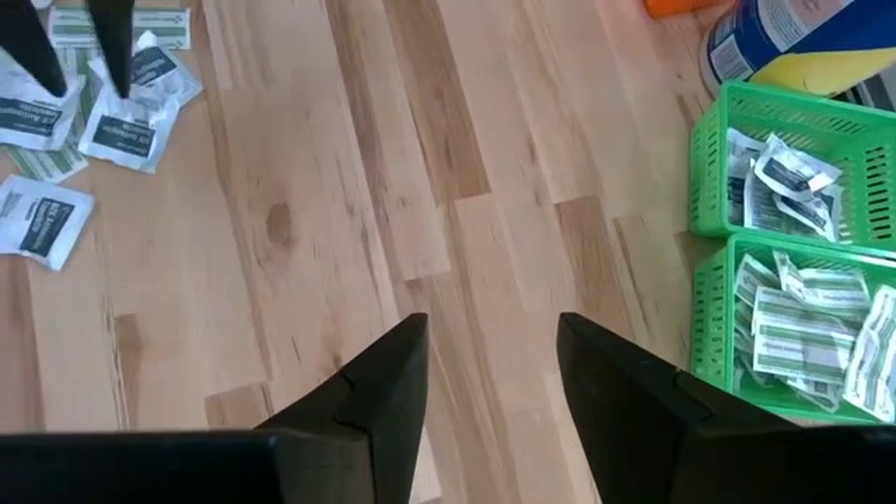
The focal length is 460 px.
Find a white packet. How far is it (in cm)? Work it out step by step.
Pixel: (45, 210)
Edge pixels: (29, 257), (50, 184)
Size in pixels = sqrt((50 - 29)^2 + (257 - 184)^2) = 76 px
Actual size: about 4.8 cm
Depth = focal length * actual size / size in pixels = 460 * 4.8 / 76 = 29.1 cm
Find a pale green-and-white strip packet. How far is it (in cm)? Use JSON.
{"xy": [165, 21], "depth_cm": 32.5}
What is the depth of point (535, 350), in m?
0.323
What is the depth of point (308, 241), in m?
0.313
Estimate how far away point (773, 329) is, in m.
0.303
